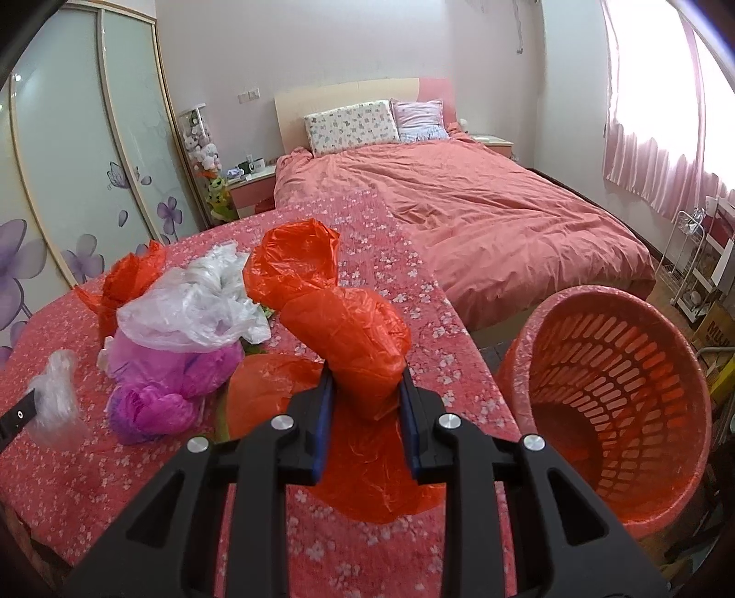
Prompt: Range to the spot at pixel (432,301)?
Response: 25.4 cm

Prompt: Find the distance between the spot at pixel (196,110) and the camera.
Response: 148.8 cm

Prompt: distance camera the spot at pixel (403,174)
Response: 129.8 cm

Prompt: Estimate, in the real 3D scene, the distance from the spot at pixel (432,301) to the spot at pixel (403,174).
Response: 122.5 cm

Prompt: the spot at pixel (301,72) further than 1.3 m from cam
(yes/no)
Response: yes

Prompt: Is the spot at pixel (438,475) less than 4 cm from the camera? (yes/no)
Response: no

